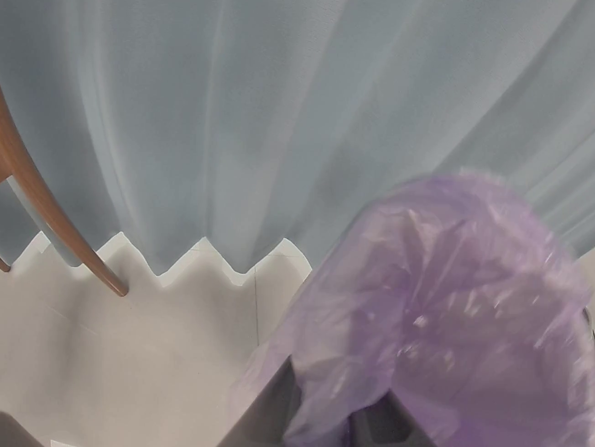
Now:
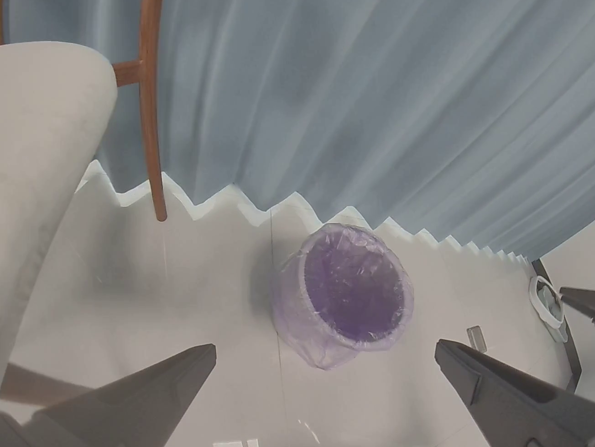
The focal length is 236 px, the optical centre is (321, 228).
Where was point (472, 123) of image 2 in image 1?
[519, 145]
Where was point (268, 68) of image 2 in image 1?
[209, 91]
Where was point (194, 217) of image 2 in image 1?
[160, 286]
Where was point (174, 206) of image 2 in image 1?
[137, 275]
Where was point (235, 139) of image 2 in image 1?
[187, 194]
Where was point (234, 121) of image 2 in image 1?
[175, 175]
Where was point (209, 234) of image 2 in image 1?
[179, 307]
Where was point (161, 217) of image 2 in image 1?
[121, 291]
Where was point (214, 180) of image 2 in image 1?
[173, 243]
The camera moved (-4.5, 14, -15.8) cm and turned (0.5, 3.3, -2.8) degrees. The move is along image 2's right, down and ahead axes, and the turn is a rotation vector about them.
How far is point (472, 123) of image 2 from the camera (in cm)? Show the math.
Match in image 1: (519, 145)
Lens distortion: too large to triangulate
Estimated depth ≈ 51.4 cm
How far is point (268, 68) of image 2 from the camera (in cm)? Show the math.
Match in image 1: (209, 91)
Lens distortion: too large to triangulate
Estimated depth ≈ 41.3 cm
